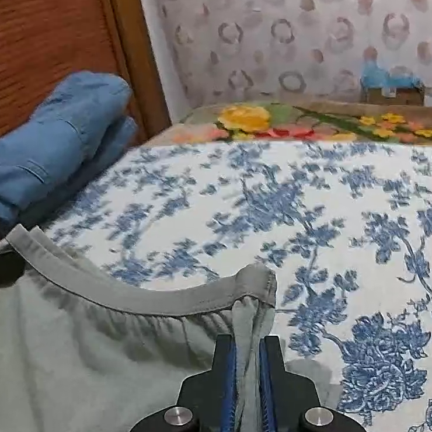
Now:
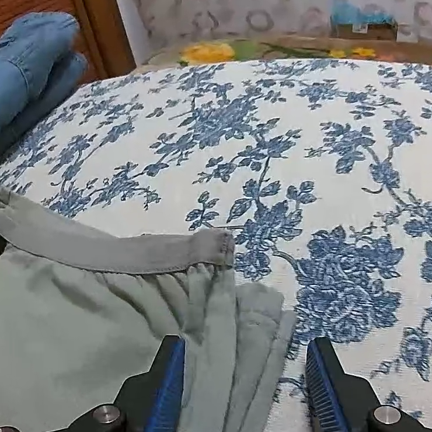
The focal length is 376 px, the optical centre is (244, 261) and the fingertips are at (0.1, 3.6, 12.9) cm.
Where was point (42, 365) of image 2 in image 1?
[96, 405]
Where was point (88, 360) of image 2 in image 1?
[140, 401]
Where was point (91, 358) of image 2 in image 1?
[144, 399]
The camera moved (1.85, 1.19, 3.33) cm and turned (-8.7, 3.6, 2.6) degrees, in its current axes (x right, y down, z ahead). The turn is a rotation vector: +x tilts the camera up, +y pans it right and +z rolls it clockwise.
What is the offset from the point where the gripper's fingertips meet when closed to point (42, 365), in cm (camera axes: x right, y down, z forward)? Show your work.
Match in image 1: (96, 405)
Lens distortion: too large to triangulate
Depth ~ 14.6 cm
Right of the camera ~ -9.1 cm
Down from the camera ~ 4.7 cm
From the fingertips = (right, down, depth) - fingertips = (-9.1, 4.7, 14.6) - (0.1, 3.6, 12.9) = (-9.2, 1.1, 1.7) cm
Between the fingers? no
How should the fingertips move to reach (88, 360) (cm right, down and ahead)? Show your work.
Match in image 1: (140, 401)
Lens distortion: too large to triangulate
Depth ~ 14.6 cm
Right of the camera ~ -6.6 cm
Down from the camera ~ 4.2 cm
From the fingertips = (right, down, depth) - fingertips = (-6.6, 4.2, 14.6) - (0.1, 3.6, 12.9) = (-6.7, 0.6, 1.7) cm
Between the fingers? no
